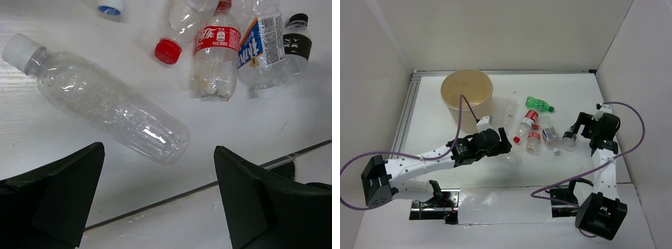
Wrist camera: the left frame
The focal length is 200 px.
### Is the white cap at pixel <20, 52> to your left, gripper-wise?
yes

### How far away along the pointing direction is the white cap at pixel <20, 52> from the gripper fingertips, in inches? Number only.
4.3

